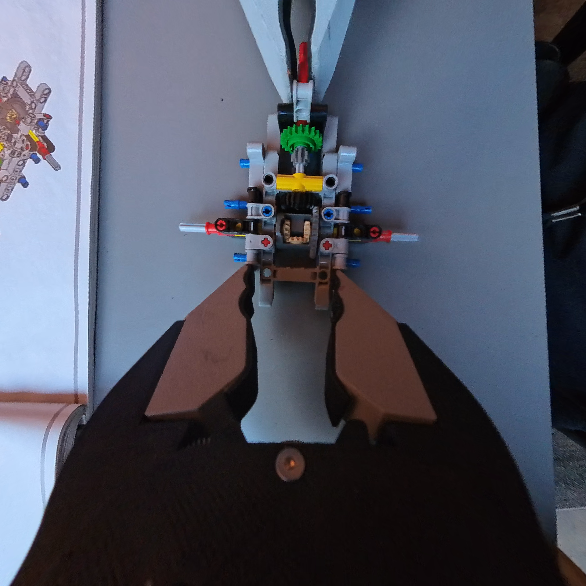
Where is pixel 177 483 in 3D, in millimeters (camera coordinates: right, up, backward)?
(-22, -36, -47)

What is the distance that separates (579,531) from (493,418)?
4.565ft

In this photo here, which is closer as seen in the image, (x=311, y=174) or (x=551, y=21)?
(x=311, y=174)

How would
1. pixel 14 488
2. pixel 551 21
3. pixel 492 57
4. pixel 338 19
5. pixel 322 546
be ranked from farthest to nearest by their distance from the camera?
1. pixel 551 21
2. pixel 492 57
3. pixel 14 488
4. pixel 338 19
5. pixel 322 546

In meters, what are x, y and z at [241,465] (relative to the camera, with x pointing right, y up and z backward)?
(-0.010, -0.035, -0.050)

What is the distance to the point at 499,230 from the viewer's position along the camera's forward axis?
0.16 metres

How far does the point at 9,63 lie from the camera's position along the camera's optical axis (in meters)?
0.15

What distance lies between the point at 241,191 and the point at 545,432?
24.9cm

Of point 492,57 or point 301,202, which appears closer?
point 301,202

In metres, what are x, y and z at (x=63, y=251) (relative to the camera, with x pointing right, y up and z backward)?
(-0.138, 0.025, -0.148)

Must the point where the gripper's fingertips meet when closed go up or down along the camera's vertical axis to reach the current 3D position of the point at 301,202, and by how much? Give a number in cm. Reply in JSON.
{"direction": "up", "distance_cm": 3.4}

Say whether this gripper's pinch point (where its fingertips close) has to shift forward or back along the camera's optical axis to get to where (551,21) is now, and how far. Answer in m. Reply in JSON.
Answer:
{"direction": "forward", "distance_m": 0.652}

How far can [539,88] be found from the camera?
22.8cm

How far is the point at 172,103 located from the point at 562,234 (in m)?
0.28

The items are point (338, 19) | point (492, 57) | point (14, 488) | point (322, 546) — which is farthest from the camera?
point (492, 57)

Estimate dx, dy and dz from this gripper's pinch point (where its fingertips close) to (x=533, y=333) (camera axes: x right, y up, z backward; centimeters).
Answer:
(15.5, -4.1, -0.6)

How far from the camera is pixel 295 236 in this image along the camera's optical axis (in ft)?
0.46

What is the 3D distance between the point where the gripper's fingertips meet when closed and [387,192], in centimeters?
7.7

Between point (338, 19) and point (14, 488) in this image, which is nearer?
point (338, 19)

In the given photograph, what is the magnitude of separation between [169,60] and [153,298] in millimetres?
148

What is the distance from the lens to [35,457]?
0.428 ft

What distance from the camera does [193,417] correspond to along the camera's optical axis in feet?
0.20

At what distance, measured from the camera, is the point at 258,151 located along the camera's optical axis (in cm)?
13.1

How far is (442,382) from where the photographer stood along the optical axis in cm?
7.1

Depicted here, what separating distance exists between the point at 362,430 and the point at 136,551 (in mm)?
47

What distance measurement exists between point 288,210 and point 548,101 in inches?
11.30

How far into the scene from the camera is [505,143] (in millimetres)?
157
